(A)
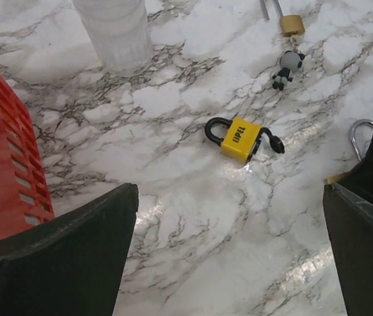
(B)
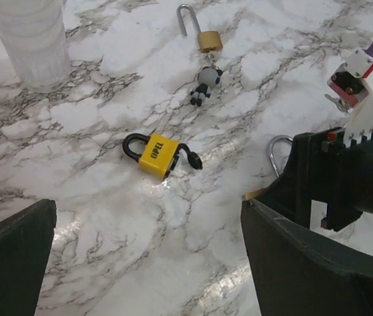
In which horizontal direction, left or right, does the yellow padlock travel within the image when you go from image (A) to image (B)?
left
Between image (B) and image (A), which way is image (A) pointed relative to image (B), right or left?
left
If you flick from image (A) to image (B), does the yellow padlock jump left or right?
left
